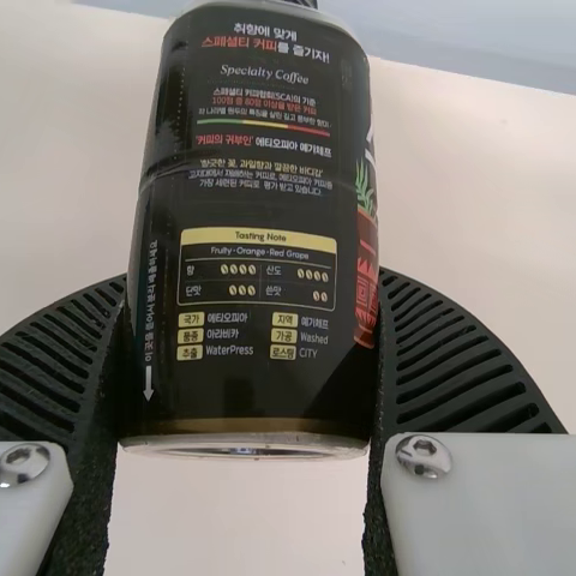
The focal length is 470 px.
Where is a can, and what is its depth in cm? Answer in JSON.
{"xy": [251, 306], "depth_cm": 8.9}
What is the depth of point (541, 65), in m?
0.331
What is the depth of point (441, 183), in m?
0.260
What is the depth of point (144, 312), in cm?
9.4
